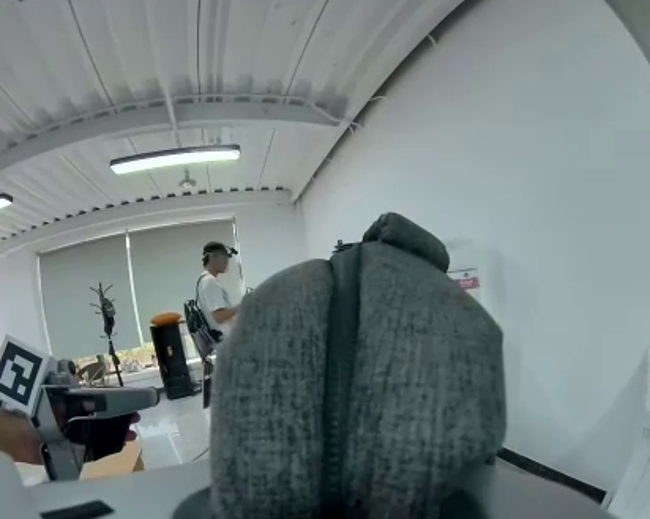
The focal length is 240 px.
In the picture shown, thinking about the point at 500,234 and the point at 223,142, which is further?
the point at 223,142

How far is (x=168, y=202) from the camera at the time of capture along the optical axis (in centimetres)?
316.1

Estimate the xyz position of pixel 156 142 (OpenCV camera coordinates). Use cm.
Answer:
(-161.9, -120.2, 206.8)

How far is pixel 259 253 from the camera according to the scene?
362.7cm

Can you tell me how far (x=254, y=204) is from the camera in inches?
144.41

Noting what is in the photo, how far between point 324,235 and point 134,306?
9.514 ft

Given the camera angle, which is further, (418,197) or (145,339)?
(145,339)

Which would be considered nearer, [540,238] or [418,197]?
[540,238]

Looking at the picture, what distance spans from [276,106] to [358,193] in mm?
1082

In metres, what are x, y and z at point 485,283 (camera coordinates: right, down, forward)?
(0.866, 0.097, 1.141)

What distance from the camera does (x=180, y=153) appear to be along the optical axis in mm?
1849

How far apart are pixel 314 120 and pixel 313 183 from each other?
1.29 metres

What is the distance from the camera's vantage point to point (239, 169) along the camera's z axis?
299.2cm

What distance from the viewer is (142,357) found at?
9.334ft

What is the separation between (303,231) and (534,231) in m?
3.31

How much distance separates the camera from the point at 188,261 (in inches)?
132.04

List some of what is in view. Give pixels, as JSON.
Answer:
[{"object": "backpack", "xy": [354, 379]}]

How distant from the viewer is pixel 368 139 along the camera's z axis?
2129 millimetres
